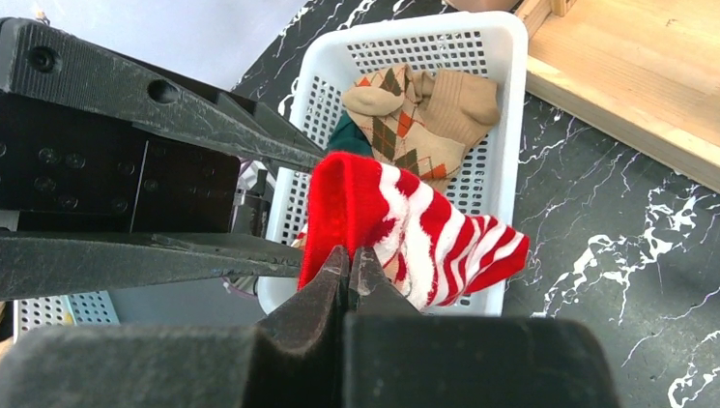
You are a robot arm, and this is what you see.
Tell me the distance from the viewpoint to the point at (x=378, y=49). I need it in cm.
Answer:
The depth is 50.2 cm.
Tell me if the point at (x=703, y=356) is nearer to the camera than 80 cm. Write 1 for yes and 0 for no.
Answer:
1
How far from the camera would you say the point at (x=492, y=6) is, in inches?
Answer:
Estimated at 19.6 in.
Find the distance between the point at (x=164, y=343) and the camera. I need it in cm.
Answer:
Depth: 3.3 cm.
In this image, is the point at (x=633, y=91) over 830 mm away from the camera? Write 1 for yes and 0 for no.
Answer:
0
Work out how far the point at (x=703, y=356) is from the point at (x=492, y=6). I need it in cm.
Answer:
I'd say 43.0 cm.
